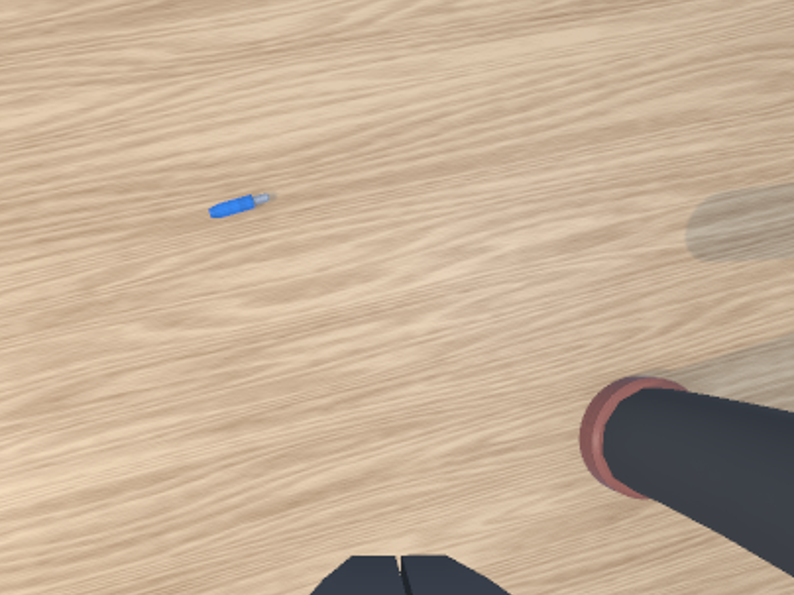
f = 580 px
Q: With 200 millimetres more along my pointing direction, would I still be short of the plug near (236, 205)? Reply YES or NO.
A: YES.
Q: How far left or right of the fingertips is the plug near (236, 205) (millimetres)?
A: Measured left/right from the fingertips, the plug near (236, 205) sits 74 millimetres to the left.
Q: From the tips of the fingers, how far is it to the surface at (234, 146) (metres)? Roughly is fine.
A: The surface at (234, 146) lies roughly 0.35 metres from the fingertips.
